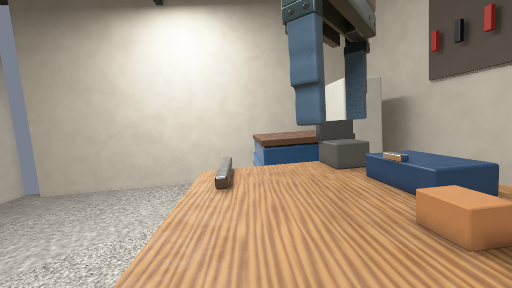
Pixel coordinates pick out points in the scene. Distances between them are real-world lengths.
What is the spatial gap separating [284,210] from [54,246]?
279.8cm

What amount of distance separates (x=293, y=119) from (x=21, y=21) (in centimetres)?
518.0

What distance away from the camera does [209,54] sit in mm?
4157

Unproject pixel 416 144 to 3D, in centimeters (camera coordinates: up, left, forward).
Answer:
(-0.7, -217.8, 297.5)

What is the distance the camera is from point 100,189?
4213 millimetres

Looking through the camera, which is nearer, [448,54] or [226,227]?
[226,227]

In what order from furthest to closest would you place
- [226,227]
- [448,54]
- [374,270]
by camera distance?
[448,54] > [226,227] > [374,270]

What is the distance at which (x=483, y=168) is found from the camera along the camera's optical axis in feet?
1.804

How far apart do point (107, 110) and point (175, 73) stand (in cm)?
144.1

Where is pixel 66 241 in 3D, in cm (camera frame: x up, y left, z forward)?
(-102.2, 198.6, 229.7)

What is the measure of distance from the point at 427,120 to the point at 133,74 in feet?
15.558

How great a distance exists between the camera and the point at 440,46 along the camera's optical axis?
2479 millimetres

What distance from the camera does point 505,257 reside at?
0.340 meters

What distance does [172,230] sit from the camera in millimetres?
512

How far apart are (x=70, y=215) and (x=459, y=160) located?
4.094 m

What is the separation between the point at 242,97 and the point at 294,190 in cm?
371.2

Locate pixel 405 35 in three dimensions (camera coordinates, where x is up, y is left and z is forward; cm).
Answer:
(149.2, -205.6, 301.5)

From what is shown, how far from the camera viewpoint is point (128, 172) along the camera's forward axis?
422.7 centimetres

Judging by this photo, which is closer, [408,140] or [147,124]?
[408,140]

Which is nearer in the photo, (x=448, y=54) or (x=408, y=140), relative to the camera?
(x=448, y=54)

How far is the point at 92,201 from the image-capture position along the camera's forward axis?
142.64 inches

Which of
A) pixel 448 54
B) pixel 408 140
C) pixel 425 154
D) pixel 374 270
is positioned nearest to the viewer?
pixel 374 270

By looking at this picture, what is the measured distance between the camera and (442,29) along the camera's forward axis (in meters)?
2.439
